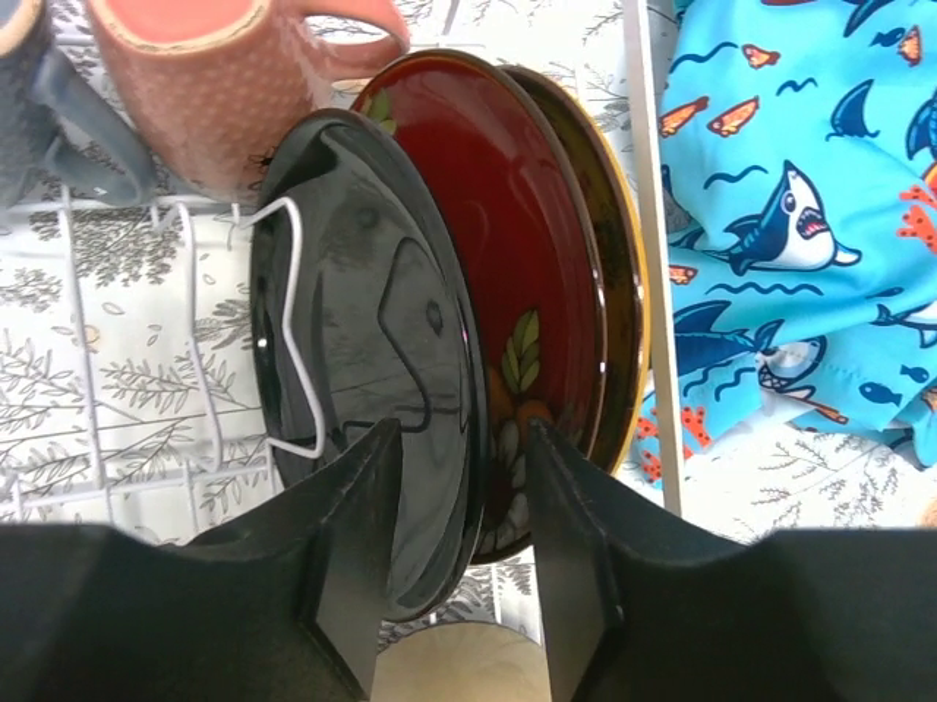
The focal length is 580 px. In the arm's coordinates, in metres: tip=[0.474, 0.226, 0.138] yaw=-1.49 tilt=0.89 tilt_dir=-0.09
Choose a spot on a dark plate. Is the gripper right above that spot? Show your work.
Dark plate: pixel (385, 332)
Spot straight below the gripper: (463, 431)
Gap right in the image ≈ -0.019 m
Gap up in the image ≈ 0.026 m
Image right, in the arm's axes = (cos(yaw), sin(yaw)) = (cos(-1.49), sin(-1.49)) = (0.081, -0.997)
Image up, in the arm's axes = (-sin(yaw), cos(yaw)) = (0.997, 0.081)
Move = gap right × image right + gap up × image up = -0.019 × (0.081, -0.997) + 0.026 × (0.997, 0.081) = (0.024, 0.021) m
Goal = tip + move = (0.474, 0.226) + (0.024, 0.021) = (0.498, 0.247) m
Length of the move = √(0.024² + 0.021²) = 0.032 m
Lined up (within 0.02 m)? 0.032 ≥ 0.02, so no
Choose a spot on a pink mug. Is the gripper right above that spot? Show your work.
Pink mug: pixel (215, 76)
Spot straight below the gripper: (463, 431)
Gap right in the image ≈ -0.063 m
Gap up in the image ≈ 0.092 m
Image right, in the arm's axes = (cos(yaw), sin(yaw)) = (cos(-1.49), sin(-1.49)) = (0.081, -0.997)
Image up, in the arm's axes = (-sin(yaw), cos(yaw)) = (0.997, 0.081)
Move = gap right × image right + gap up × image up = -0.063 × (0.081, -0.997) + 0.092 × (0.997, 0.081) = (0.087, 0.070) m
Goal = tip + move = (0.474, 0.226) + (0.087, 0.070) = (0.561, 0.296) m
Length of the move = √(0.087² + 0.070²) = 0.112 m
Lined up (within 0.02 m)? 0.112 ≥ 0.02, so no
